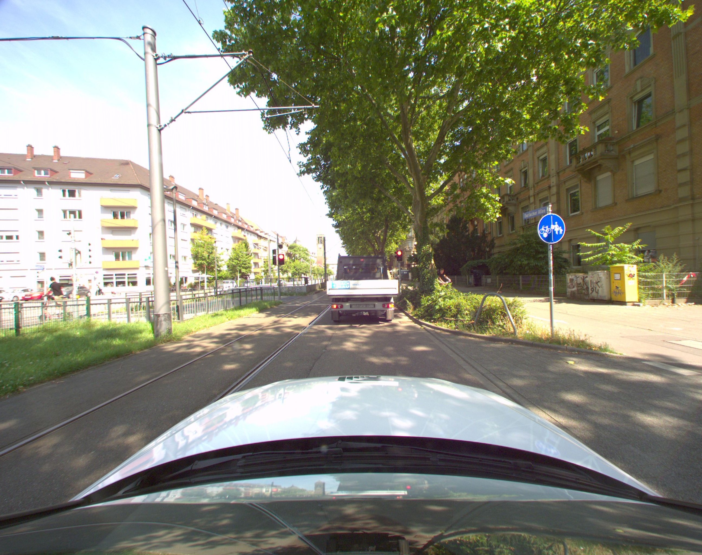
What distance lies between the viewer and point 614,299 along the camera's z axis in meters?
9.03

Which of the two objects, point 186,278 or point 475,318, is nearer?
point 475,318

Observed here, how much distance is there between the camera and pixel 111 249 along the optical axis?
36940mm

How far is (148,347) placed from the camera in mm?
5863

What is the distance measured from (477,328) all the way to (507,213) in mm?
24963

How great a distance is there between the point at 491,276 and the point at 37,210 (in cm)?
5590

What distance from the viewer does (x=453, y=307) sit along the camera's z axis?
7.53 meters

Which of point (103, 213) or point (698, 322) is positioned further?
point (103, 213)

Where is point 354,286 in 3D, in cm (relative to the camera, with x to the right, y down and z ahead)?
(-4, 29, 775)

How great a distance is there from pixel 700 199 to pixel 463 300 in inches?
505

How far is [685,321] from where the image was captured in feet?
21.0

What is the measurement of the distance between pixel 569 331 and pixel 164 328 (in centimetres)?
955

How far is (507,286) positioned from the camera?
58.3 ft

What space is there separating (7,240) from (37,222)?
4262 mm

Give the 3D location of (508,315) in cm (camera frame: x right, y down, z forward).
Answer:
(344, 88, 591)

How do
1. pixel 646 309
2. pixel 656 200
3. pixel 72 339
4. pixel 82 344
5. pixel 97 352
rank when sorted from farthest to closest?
pixel 656 200, pixel 646 309, pixel 72 339, pixel 82 344, pixel 97 352

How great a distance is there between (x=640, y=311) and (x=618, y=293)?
1455mm

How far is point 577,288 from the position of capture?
35.2ft

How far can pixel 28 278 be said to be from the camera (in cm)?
3506

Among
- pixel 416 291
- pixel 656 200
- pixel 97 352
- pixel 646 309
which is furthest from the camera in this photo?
pixel 656 200

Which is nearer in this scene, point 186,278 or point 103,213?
point 103,213

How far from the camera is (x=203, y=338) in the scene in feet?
22.3

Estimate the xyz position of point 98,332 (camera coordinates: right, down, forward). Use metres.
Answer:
(-6.76, 1.47, 6.90)
